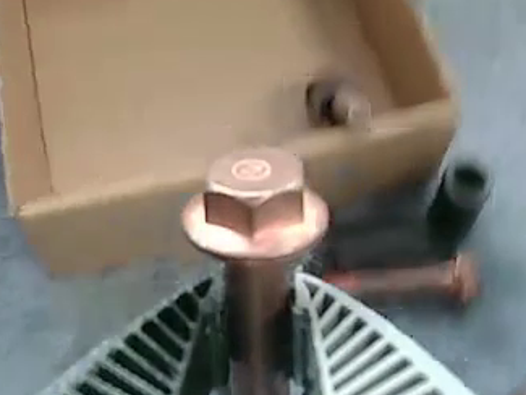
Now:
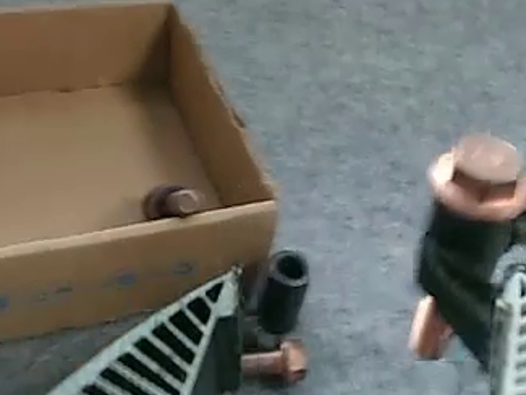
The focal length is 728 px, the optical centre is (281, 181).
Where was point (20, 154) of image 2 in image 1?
[174, 35]
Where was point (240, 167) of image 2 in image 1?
[412, 54]
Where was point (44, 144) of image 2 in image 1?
[198, 21]
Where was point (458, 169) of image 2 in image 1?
moved
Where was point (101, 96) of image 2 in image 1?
out of view
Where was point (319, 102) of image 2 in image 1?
out of view
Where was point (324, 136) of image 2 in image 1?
out of view
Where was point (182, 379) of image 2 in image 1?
on the gripper
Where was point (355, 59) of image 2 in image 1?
out of view
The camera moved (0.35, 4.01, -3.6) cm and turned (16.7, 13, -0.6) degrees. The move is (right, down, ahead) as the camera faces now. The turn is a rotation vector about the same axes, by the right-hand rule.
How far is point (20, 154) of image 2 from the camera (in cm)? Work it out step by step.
Match in image 1: (174, 35)
Lens distortion: small
With the camera's turn undone = (174, 35) rotated by (-16.7, -13, 0.6) degrees = (-1, 246)
Parallax in y = 246 - 154 = 92 px
Pixels from centre = 246 - 181 = 65 px
Depth = (focal length · move down - pixels from centre · move ahead) / parallax = (728 · 4.01 - 65 · (-3.6)) / 92 = (2919.28 - (-234)) / 92 = 3153.28 / 92 = 34.3 cm
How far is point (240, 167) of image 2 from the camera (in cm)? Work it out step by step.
Match in image 1: (412, 54)
Lens distortion: small
With the camera's turn undone = (412, 54) rotated by (-16.7, -13, 0.6) degrees = (244, 270)
Parallax in y = 270 - 167 = 103 px
Pixels from centre = 270 - 181 = 89 px
Depth = (focal length · move down - pixels from centre · move ahead) / parallax = (728 · 4.01 - 89 · (-3.6)) / 103 = (2919.28 - (-320.4)) / 103 = 3239.68 / 103 = 31.5 cm
